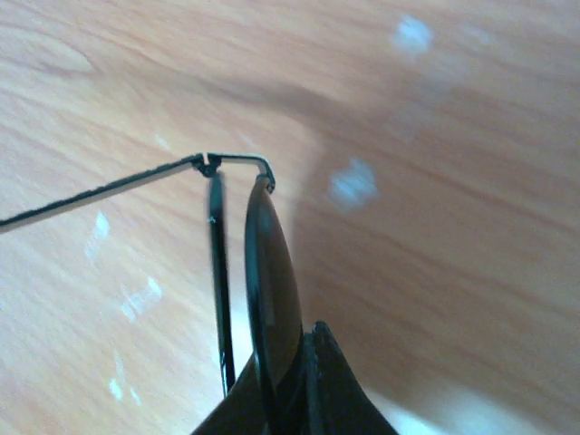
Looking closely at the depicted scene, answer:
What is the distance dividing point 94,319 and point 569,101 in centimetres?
16.0

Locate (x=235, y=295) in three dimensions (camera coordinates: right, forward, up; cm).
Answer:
(-1.7, 10.8, -2.4)

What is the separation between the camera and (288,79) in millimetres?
97

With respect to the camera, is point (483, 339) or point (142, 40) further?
point (142, 40)

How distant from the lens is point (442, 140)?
0.277 feet

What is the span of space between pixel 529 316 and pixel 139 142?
12.3 centimetres

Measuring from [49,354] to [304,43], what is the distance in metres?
0.16

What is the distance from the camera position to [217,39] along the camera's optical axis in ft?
0.34

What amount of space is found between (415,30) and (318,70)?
0.99 inches

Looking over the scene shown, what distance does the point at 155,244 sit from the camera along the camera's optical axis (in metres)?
0.12

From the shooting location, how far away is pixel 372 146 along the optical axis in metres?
0.09

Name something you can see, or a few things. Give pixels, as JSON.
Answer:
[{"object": "dark lens", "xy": [272, 289]}]

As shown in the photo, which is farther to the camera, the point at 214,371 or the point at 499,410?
the point at 214,371

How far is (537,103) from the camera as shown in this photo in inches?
3.01

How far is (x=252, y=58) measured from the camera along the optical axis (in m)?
0.10

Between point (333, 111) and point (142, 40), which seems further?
point (142, 40)

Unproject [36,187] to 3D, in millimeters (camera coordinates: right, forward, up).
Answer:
(-101, 140, 11)

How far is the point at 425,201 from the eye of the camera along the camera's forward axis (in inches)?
3.43
